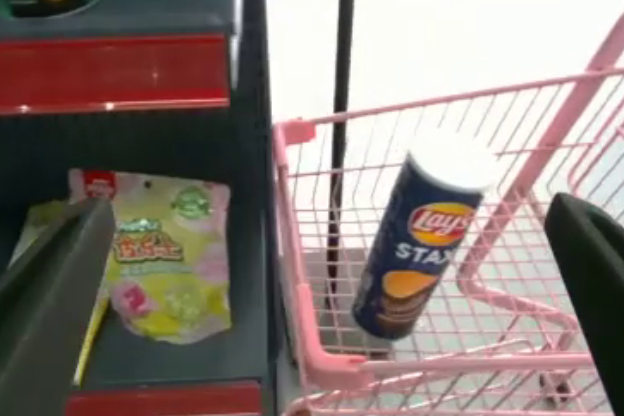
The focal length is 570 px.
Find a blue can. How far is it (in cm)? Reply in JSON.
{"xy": [447, 171], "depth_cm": 42.4}
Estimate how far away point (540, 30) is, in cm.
226.0
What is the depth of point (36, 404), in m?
0.086
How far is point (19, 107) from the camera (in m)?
0.331
